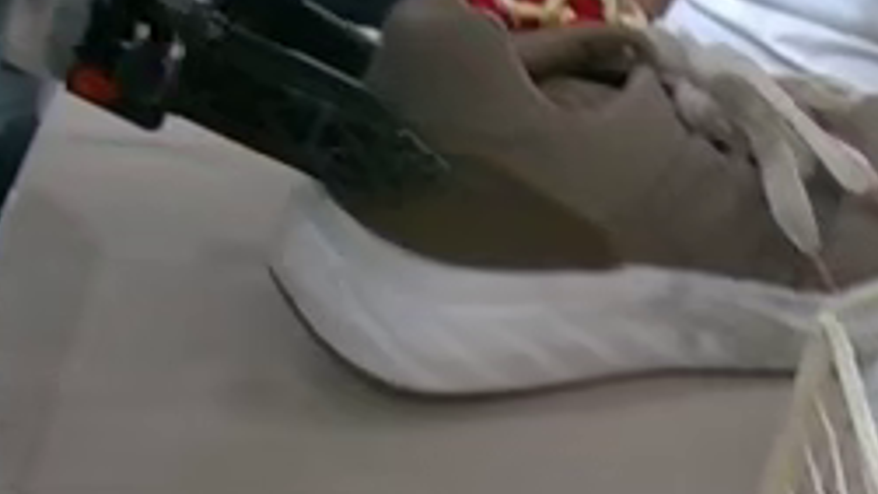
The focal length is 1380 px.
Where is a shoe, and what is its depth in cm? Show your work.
Location: (645, 208)
Edges: (600, 375), (678, 40)
Apparent span = √((678 − 600)² + (375 − 40)²) = 344 px
Actual span ≈ 10.3 cm
Depth = focal length × actual span ÷ apparent span = 1380 × 10.3 ÷ 344 = 41.3 cm
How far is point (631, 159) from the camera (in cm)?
39.6
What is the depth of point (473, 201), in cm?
39.0
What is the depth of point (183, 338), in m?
0.381
